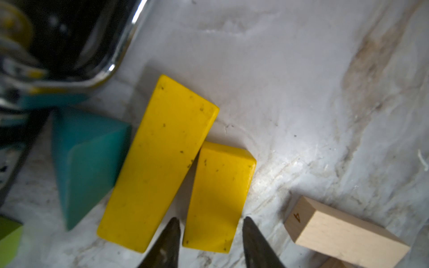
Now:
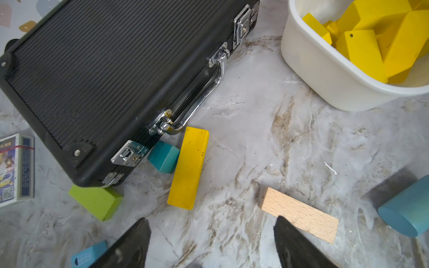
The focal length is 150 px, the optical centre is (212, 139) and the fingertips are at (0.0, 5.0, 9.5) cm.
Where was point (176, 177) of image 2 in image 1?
[119, 197]
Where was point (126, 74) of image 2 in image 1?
out of view
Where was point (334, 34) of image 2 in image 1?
out of view
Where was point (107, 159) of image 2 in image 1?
out of view
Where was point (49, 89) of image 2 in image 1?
out of view
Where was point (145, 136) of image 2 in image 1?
out of view
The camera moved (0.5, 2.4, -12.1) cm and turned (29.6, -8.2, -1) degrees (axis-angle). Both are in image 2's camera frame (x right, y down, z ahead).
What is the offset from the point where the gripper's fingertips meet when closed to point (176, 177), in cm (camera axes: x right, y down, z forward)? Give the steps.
Match in image 1: (119, 197)
Lens distortion: small
With the camera's turn undone = (119, 197) rotated by (-29.6, 8.2, 1) degrees = (113, 306)
Parallax in y = 306 - 177 = 129 px
Pixels from centre = 306 - 139 = 167 px
Depth = (focal length * move down - pixels from centre * move ahead) / parallax = (150 * 2.4 - 167 * (-12.1)) / 129 = (360 - (-2020.7)) / 129 = 2380.7 / 129 = 18.5 cm
Right of the camera: about -4.3 cm
Down from the camera: about 4.4 cm
From the fingertips = (right, down, depth) - fingertips = (-4.3, 4.4, 18.5) - (0.0, 5.0, 9.5) = (-4.3, -0.6, 9.0) cm
Is that point where the fingertips would close? no
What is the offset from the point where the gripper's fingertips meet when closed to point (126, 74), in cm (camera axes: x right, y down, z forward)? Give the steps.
Match in image 1: out of view, so can't triangulate
Depth by eye: about 16.2 cm
Right of the camera: about -9.2 cm
Down from the camera: about -6.6 cm
From the fingertips = (right, down, depth) - fingertips = (-9.2, -6.6, 16.2) - (0.0, 5.0, 9.5) = (-9.2, -11.6, 6.7) cm
Is that point where the fingertips would close? no
